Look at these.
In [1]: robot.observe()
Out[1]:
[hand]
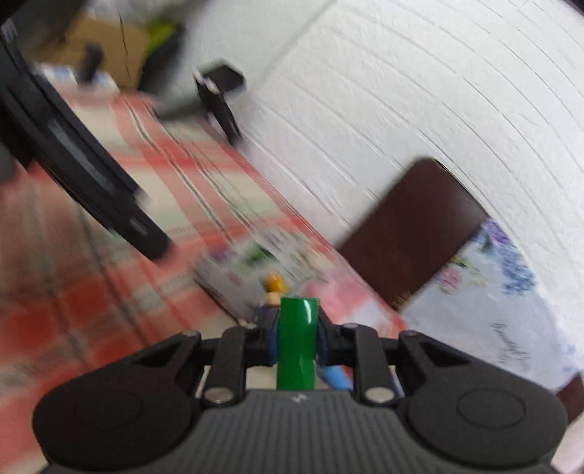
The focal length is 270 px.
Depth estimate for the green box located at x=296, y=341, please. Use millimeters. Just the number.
115
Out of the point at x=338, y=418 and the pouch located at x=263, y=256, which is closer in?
point at x=338, y=418
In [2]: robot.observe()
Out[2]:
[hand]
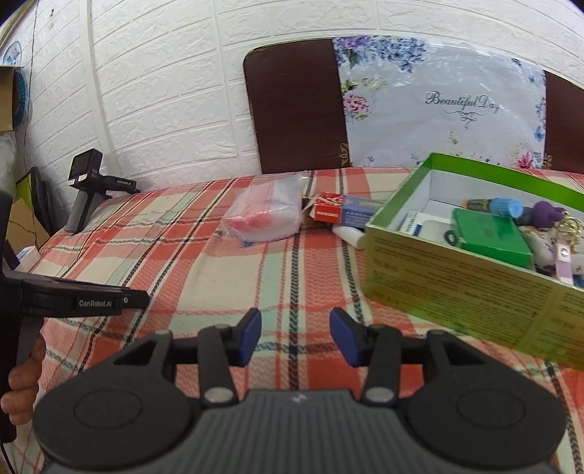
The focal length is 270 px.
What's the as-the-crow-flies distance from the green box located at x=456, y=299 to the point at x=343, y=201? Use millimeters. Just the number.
161
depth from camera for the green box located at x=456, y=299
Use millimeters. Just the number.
156
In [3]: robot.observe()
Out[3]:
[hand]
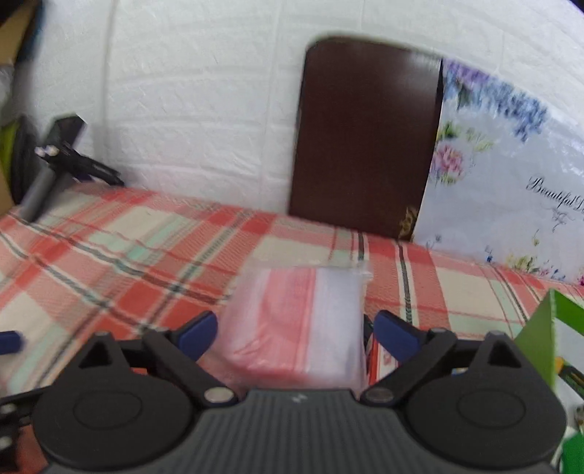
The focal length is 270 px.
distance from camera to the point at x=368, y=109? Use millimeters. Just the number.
280
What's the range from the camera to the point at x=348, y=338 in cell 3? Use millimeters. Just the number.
144
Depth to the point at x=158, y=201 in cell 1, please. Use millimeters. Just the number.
250
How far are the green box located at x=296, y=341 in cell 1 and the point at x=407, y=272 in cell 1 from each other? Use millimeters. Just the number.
386
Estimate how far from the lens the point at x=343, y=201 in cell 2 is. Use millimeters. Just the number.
280
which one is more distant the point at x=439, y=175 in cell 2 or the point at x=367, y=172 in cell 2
point at x=367, y=172 in cell 2
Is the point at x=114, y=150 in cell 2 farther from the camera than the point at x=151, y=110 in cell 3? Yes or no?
yes
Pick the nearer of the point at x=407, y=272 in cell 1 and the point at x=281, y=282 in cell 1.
point at x=281, y=282 in cell 1
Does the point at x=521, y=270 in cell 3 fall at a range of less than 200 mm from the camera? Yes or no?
no
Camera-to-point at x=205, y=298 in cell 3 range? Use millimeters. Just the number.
206
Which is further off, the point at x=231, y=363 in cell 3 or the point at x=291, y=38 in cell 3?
point at x=291, y=38 in cell 3
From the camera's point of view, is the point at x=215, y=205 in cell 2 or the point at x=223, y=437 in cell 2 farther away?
point at x=215, y=205 in cell 2
